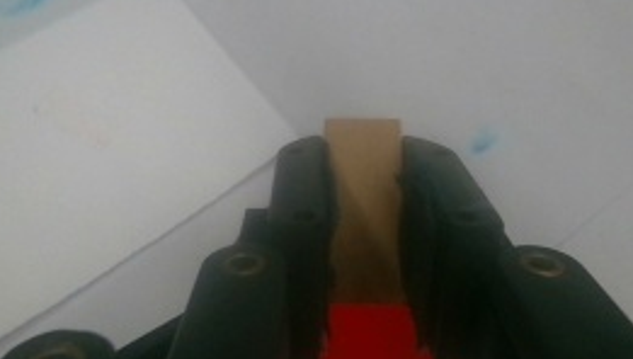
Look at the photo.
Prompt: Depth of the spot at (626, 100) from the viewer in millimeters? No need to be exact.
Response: 214

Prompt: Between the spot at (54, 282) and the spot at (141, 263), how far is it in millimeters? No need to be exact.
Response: 27

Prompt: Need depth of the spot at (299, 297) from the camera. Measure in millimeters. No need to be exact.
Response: 78

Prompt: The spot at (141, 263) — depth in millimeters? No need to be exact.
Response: 173

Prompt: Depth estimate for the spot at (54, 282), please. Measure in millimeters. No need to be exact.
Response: 169

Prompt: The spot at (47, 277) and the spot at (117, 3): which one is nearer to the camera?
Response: spot at (47, 277)

